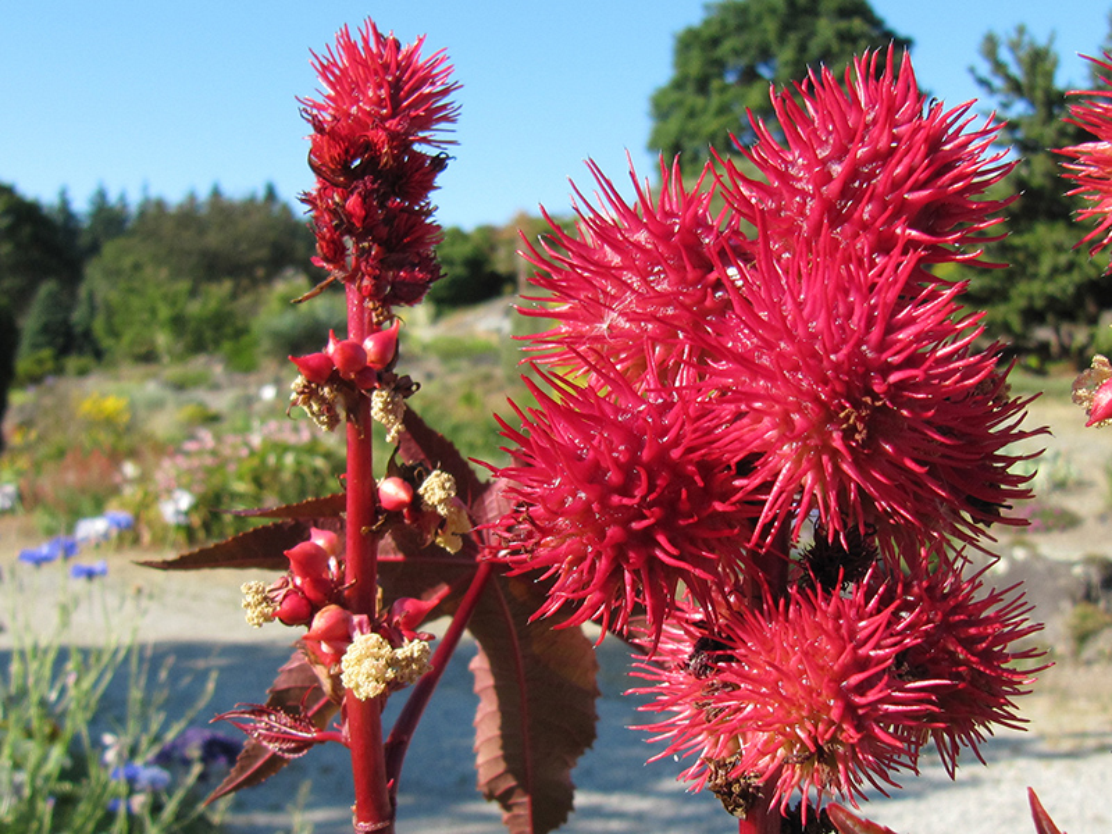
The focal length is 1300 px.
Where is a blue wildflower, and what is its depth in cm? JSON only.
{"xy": [200, 751], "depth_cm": 65.7}
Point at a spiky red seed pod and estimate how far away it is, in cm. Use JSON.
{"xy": [863, 399], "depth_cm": 13.6}
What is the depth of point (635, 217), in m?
0.160
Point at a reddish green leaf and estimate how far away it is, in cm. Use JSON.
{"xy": [243, 549], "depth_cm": 17.7}
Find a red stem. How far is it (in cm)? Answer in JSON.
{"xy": [431, 679], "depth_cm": 16.5}
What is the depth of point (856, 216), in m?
0.146
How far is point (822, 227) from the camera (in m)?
0.147
